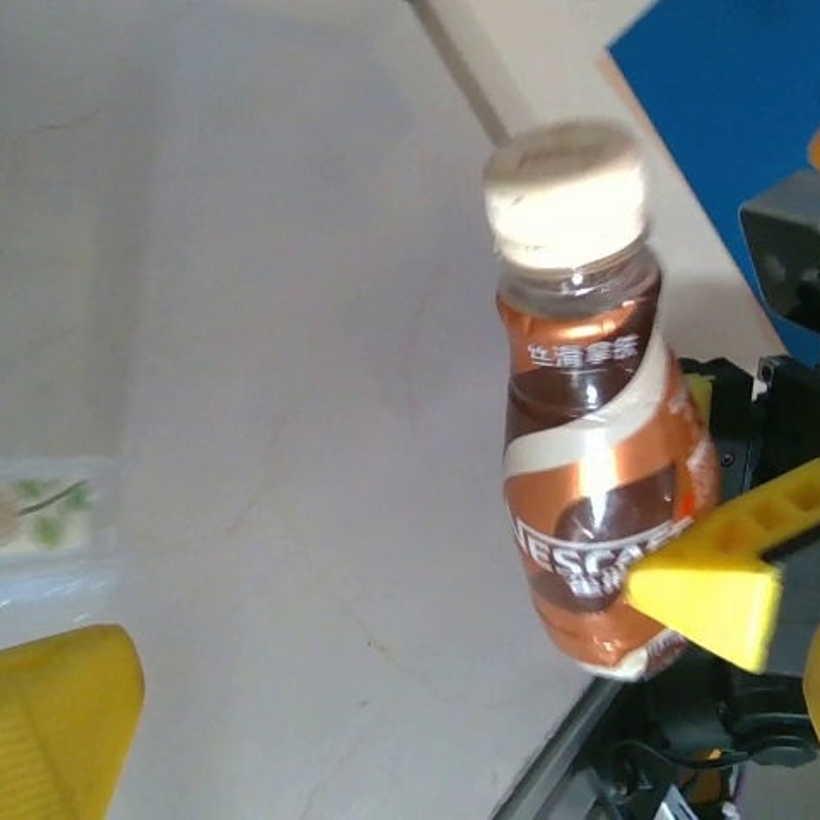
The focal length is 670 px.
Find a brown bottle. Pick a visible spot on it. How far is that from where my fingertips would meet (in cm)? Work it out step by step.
Where the fingertips would meet: at (471, 659), depth ≈ 9.4 cm
Brown bottle: at (609, 448), depth ≈ 15.5 cm
Ahead = object depth − fingertip depth = 15.5 − 9.4 = 6.1 cm
Right of the fingertips ≈ 3.3 cm
Down from the fingertips ≈ -2.6 cm
Distance = √(ahead² + right² + down²) = √(6.1² + 3.3² + (-2.6)²) = 7.4 cm
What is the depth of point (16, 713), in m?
0.070
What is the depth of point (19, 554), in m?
0.233
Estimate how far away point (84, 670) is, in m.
0.082
